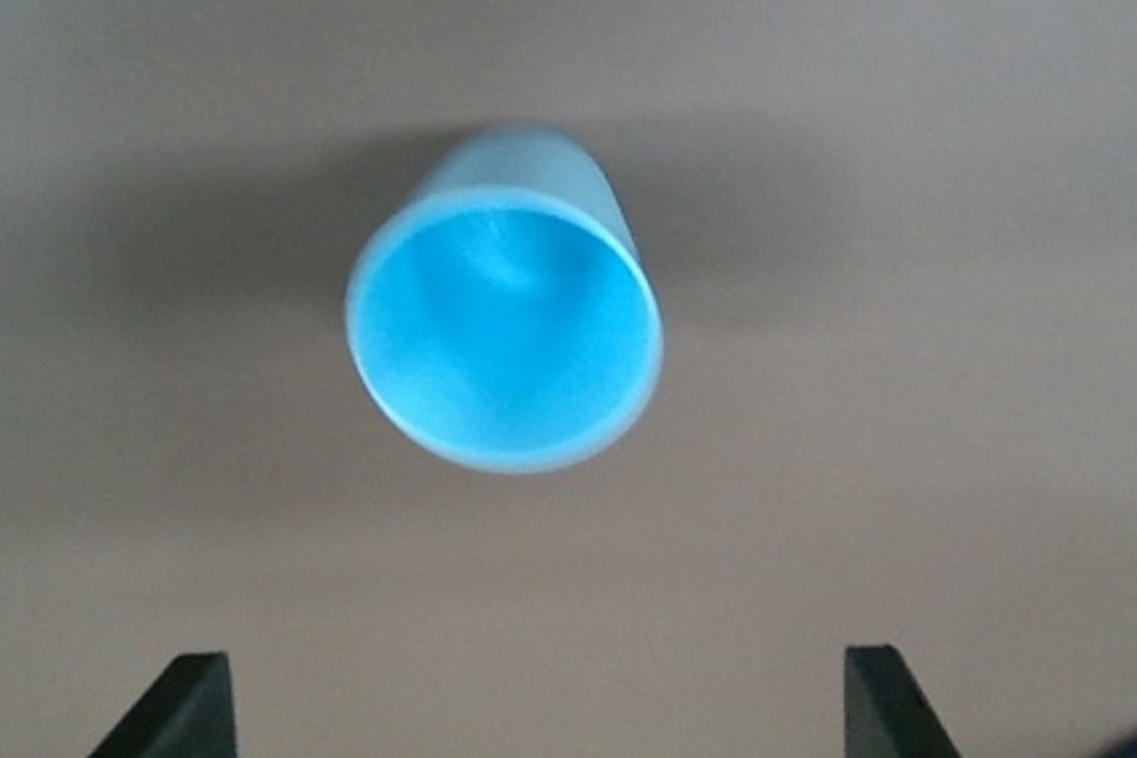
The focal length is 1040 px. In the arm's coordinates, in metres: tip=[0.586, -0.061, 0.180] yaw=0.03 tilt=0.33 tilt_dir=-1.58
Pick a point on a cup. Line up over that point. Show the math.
Cup: pixel (506, 334)
Spot straight below the gripper: (577, 223)
Offset right in the image ~ -0.022 m
Offset up in the image ~ -0.029 m
Image right, in the arm's axes = (cos(yaw), sin(yaw)) = (cos(0.03), sin(0.03)) = (1.000, 0.030)
Image up, in the arm's axes = (-sin(yaw), cos(yaw)) = (-0.030, 1.000)
Move = offset right * image right + offset up * image up = -0.022 * (1.000, 0.030) + (-0.029) * (-0.030, 1.000) = (-0.021, -0.030) m
New position = tip + move = (0.586, -0.061) + (-0.021, -0.030) = (0.565, -0.091) m
Length of the move = sqrt((-0.021)**2 + (-0.030)**2) = 0.037 m
Lined up before moving (within 0.02 m)? 0.037 >= 0.02, so no
